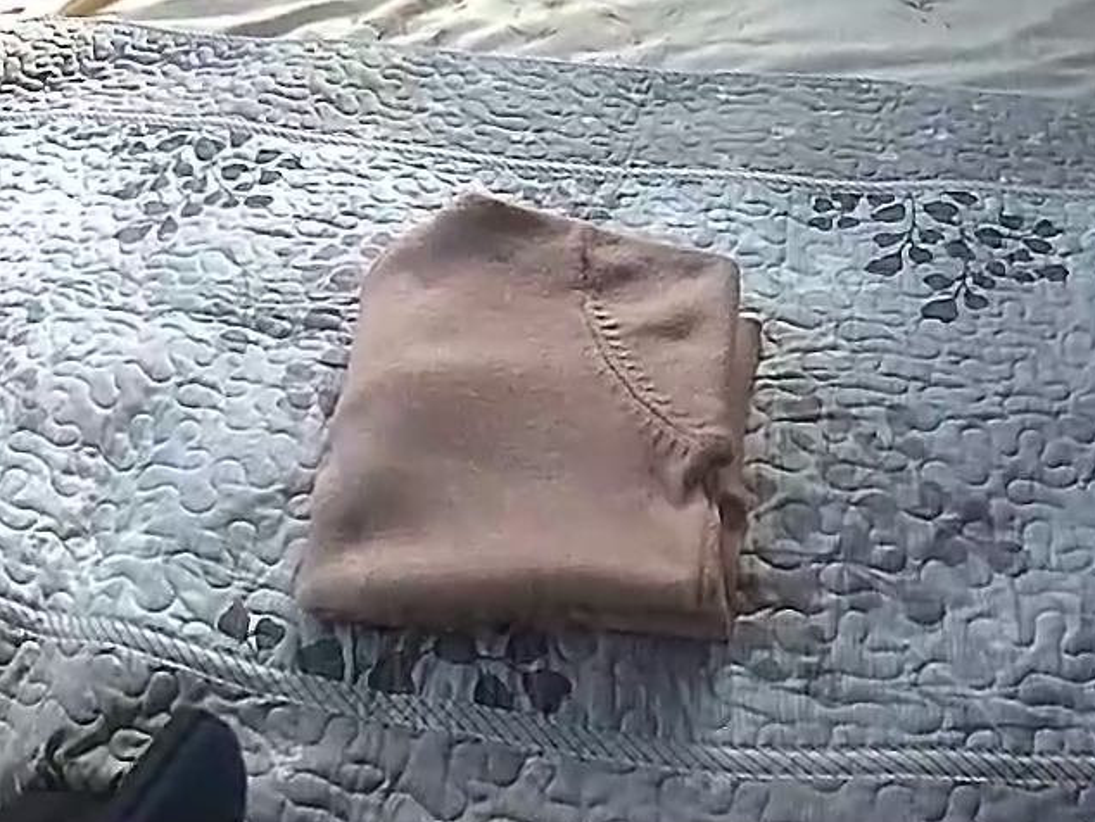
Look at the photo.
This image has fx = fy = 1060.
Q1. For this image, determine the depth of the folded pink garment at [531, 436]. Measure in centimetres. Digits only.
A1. 55.6

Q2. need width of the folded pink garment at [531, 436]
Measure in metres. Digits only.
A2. 0.222

